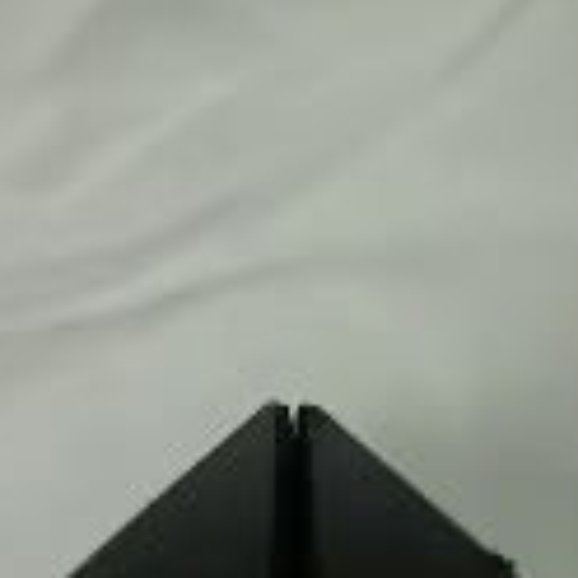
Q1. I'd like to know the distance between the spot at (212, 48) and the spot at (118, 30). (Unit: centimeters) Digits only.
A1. 2.5

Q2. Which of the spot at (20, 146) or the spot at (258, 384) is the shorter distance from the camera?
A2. spot at (20, 146)

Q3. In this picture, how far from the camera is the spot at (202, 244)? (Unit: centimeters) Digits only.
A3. 27.6

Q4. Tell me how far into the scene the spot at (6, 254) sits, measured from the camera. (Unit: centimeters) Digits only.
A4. 24.9

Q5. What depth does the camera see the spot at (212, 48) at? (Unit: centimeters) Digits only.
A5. 27.1

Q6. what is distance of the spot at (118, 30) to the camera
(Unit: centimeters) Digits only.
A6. 25.7

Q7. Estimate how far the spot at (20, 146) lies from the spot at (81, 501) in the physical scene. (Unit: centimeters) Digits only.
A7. 8.4

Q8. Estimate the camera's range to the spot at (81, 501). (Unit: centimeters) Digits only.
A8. 26.6

